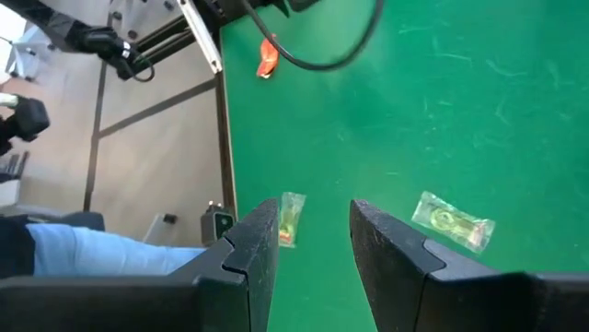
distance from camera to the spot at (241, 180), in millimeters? 482
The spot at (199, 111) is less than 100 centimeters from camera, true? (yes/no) No.
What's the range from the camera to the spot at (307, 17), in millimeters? 526
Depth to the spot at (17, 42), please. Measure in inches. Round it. 128
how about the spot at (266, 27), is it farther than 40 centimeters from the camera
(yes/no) Yes.
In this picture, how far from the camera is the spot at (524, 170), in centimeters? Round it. 33
